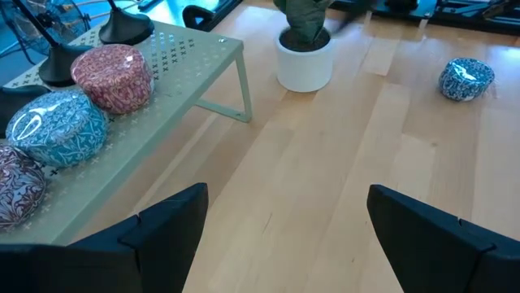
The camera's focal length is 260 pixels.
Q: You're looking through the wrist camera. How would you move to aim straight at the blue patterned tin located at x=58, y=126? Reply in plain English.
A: Move the gripper 0.162m left and 0.005m up.
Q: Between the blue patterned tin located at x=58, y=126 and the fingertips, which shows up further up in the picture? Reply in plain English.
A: In the picture, the blue patterned tin located at x=58, y=126 appears further up.
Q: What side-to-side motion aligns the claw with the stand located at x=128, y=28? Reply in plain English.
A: 0.175m left, more or less.
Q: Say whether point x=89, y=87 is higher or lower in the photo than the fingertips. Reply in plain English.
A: In the photo, point x=89, y=87 appears higher than the fingertips.
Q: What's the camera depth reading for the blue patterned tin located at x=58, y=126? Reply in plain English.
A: About 0.194m.
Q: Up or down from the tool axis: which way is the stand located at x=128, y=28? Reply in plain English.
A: The gripper should go up.
